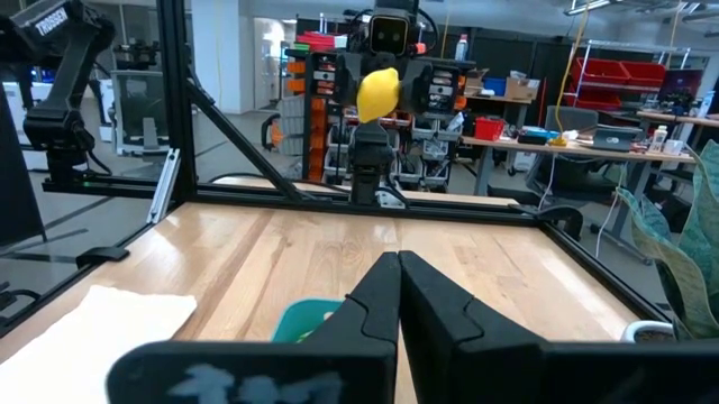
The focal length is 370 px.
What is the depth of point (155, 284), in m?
0.45
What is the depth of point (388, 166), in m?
0.72
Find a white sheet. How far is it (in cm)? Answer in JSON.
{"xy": [56, 370], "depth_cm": 30.7}
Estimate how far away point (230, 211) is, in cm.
68.1
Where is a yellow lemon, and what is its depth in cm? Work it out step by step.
Location: (378, 94)
Opposite edges: (378, 71), (378, 118)
Span in pixels = 118 - 71 = 47 px
True span: about 4.7 cm
Distance = focal length * true span / span in pixels = 370 * 4.7 / 47 = 37.0 cm
